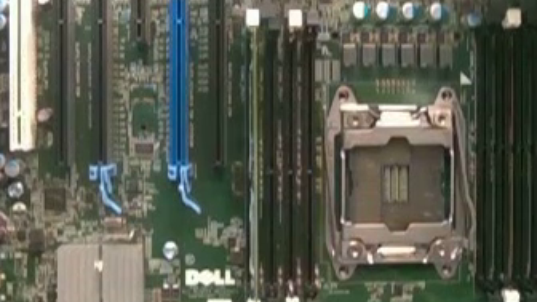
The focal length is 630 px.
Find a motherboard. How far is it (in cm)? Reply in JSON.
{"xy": [254, 122], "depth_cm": 34.0}
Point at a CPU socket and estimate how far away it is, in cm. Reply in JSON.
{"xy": [400, 205], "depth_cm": 34.3}
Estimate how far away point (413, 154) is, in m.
0.342
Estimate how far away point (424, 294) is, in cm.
34.6
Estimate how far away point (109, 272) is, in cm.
33.4
